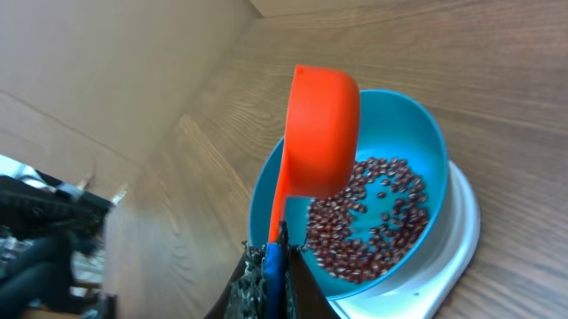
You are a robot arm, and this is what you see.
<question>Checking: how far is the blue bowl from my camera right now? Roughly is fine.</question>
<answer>That's 239 millimetres.</answer>
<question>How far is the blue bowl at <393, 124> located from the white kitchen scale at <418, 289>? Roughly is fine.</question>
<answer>Straight line: 128 millimetres.</answer>
